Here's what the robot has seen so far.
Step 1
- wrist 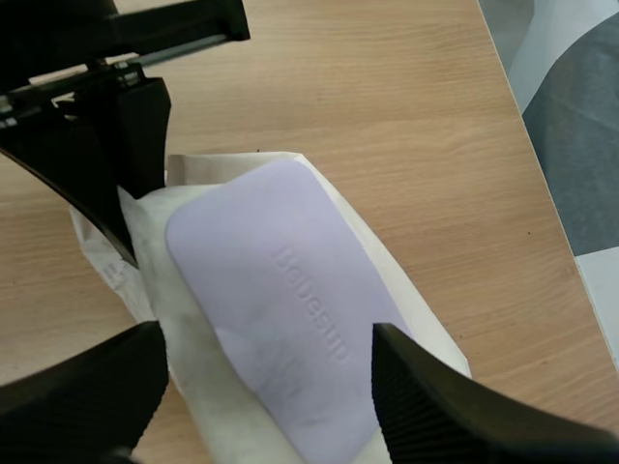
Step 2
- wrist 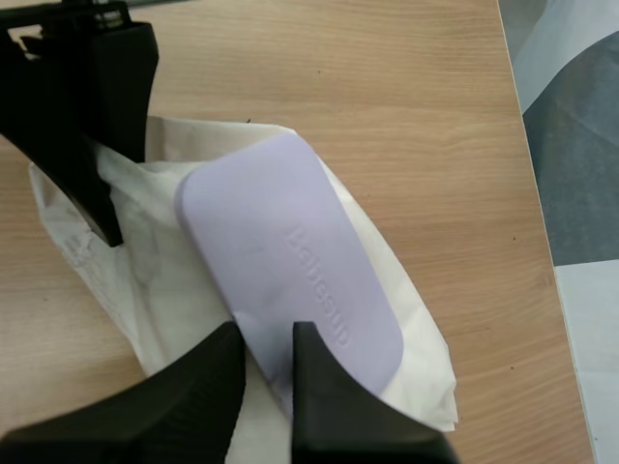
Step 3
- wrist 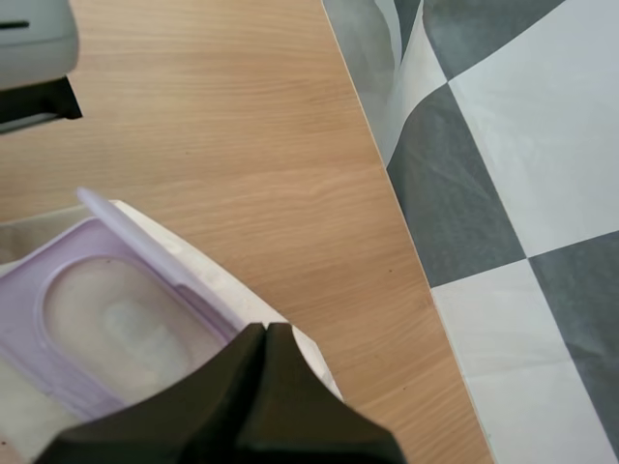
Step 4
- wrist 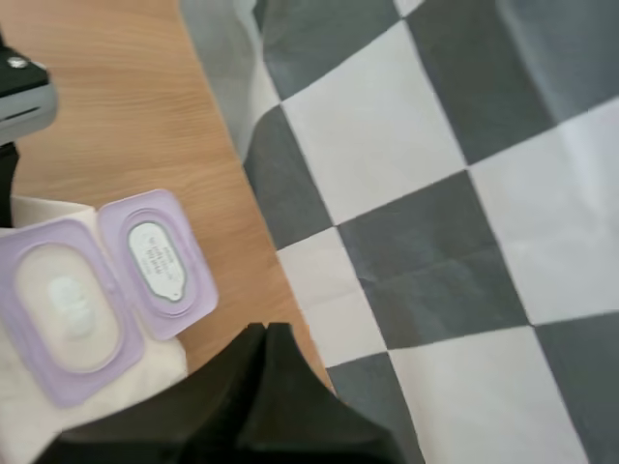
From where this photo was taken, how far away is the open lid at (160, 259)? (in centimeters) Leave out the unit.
29.7
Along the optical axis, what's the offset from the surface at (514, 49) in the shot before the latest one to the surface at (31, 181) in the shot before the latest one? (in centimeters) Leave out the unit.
-5.0
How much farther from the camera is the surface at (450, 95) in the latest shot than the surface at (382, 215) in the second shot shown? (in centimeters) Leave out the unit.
9.6
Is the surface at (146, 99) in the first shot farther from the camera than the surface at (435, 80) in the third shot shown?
No.
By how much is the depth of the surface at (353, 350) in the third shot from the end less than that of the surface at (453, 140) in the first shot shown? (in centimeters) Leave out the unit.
14.6
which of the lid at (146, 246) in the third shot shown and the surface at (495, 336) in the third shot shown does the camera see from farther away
surface at (495, 336) in the third shot shown
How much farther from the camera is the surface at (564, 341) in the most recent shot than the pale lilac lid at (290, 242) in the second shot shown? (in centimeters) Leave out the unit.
18.3
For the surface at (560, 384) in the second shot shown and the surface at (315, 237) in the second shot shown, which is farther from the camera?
surface at (560, 384) in the second shot shown
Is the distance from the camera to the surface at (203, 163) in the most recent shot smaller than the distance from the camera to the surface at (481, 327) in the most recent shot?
No.
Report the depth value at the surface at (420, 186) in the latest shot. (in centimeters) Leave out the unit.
38.0
